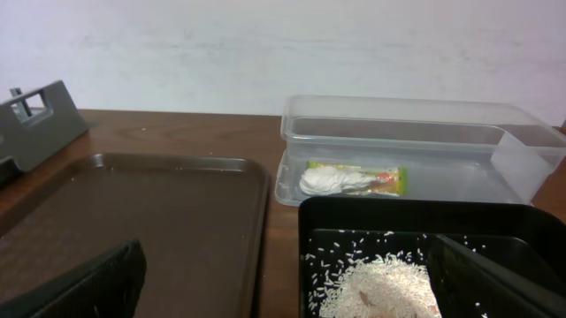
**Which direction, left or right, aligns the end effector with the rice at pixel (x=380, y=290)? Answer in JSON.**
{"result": "right"}

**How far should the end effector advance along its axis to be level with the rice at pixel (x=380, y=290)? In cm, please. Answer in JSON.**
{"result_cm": 11.4}

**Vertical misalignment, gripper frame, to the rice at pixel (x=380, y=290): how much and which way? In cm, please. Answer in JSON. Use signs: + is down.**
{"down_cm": 14.6}

